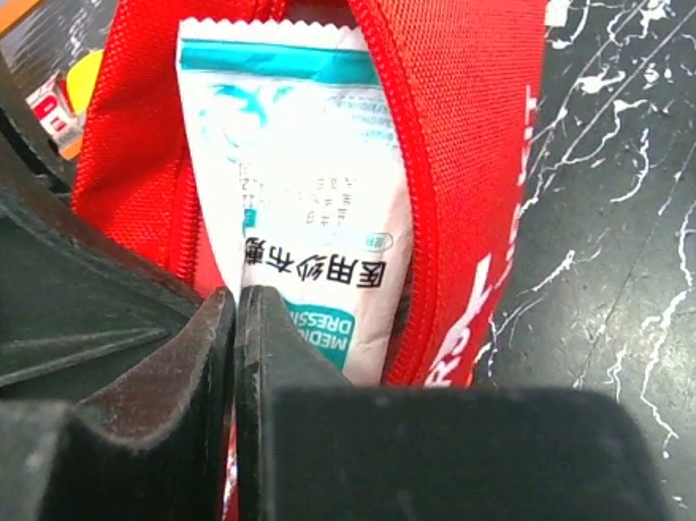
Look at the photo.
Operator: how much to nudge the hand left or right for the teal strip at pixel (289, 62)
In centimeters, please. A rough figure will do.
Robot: right by 1 centimetre
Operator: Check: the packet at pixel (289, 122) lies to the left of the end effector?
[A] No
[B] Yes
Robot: [A]
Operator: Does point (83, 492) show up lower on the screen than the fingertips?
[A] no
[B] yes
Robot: [B]
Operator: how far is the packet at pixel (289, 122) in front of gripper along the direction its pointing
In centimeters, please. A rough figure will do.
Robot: 1 centimetre
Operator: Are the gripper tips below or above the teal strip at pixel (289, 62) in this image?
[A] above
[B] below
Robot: [B]
